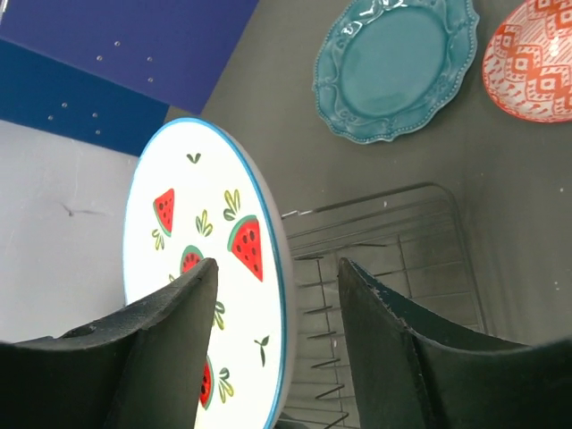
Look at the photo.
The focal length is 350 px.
i need the depth for the spot at pixel (407,374)
Answer in cm. Digits only.
6.8
the spot at pixel (11,205) or the spot at pixel (381,310) nearer to camera
spot at pixel (381,310)
Depth estimate for the spot at pixel (69,163), please. Answer in cm. Digits only.
75.5
Can you see whether the spot at pixel (447,214) or the spot at pixel (133,138) is farther from the camera?
spot at pixel (133,138)
10 cm — is the spot at pixel (210,141) closer than that to the camera?
no
So how far is the spot at pixel (381,310) from the spot at pixel (69,163), in cm? Digits only.
84.2
What's the distance between the spot at pixel (407,374) and the spot at pixel (210,141), in cm? Digits only.
16.0
